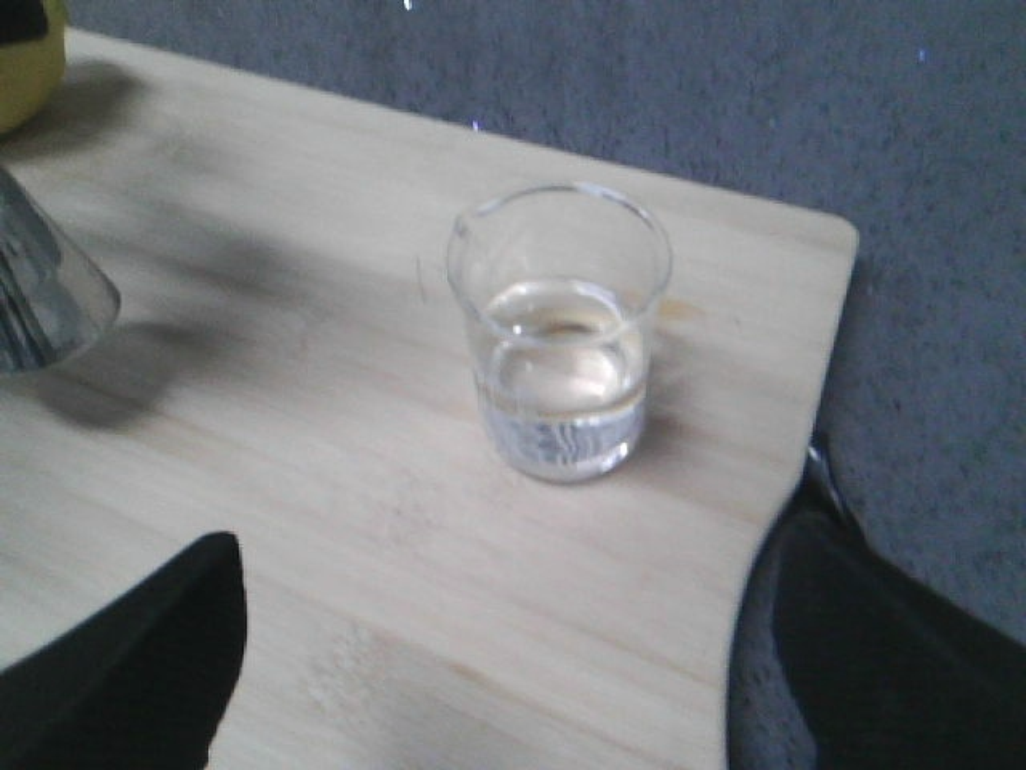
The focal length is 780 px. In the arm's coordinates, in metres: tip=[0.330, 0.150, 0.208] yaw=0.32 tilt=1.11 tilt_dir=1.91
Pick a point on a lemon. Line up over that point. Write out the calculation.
Lemon: pixel (29, 63)
Going straight down, the gripper lands at: (541, 733)
Gap right in the picture ≈ -0.171 m
Gap up in the picture ≈ 0.219 m
Picture right, in the arm's axes = (cos(yaw), sin(yaw)) = (cos(0.32), sin(0.32)) = (0.949, 0.315)
Picture up, in the arm's axes = (-sin(yaw), cos(yaw)) = (-0.315, 0.949)
Move = gap right * picture right + gap up * picture up = -0.171 * (0.949, 0.315) + 0.219 * (-0.315, 0.949) = (-0.231, 0.154) m
New position = tip + move = (0.330, 0.150) + (-0.231, 0.154) = (0.099, 0.304) m
Length of the move = sqrt((-0.231)^2 + 0.154^2) = 0.278 m
Already lined up (within 0.02 m)? 0.278 >= 0.02, so no
